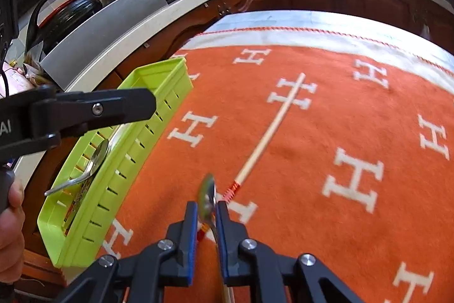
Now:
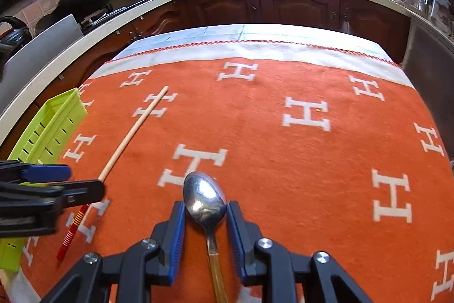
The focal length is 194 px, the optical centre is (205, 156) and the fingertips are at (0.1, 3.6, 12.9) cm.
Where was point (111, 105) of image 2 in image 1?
[227, 83]
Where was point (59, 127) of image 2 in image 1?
[164, 101]
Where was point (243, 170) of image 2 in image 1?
[398, 188]
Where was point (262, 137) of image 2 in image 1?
[407, 154]
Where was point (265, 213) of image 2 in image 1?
[411, 232]
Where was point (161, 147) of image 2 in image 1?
[317, 147]
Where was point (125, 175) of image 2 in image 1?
[276, 173]
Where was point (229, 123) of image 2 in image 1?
[379, 132]
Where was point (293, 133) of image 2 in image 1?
[427, 156]
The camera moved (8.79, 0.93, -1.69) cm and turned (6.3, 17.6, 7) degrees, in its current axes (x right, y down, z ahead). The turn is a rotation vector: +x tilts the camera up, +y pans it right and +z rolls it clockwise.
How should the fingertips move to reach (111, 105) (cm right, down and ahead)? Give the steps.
Same point in image 1: (227, 83)
Lens distortion: too large to triangulate
Depth by eye ≈ 26.0 cm
Right of the camera ≈ -14.2 cm
Down from the camera ≈ -7.6 cm
Offset = (right, down, depth) - fingertips = (-14.2, -7.6, 26.0) - (0.1, 3.6, 12.9) = (-14.3, -11.2, 13.1) cm
Would closing now pinch that exact spot? no
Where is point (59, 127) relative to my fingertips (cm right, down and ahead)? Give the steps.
Same point in image 1: (164, 101)
Lens distortion: too large to triangulate
Depth by eye ≈ 22.0 cm
Right of the camera ≈ -21.1 cm
Down from the camera ≈ -4.2 cm
Offset = (right, down, depth) - fingertips = (-21.1, -4.2, 22.0) - (0.1, 3.6, 12.9) = (-21.2, -7.8, 9.1) cm
Would closing now pinch that exact spot? no
